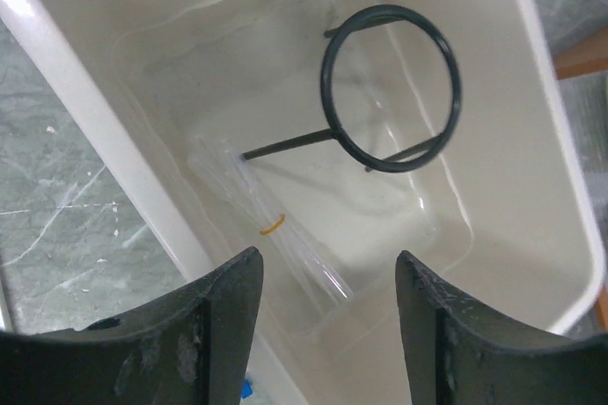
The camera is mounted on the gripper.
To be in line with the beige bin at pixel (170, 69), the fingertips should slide 0.11 meters left.
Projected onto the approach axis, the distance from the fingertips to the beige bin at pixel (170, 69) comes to 0.15 meters.
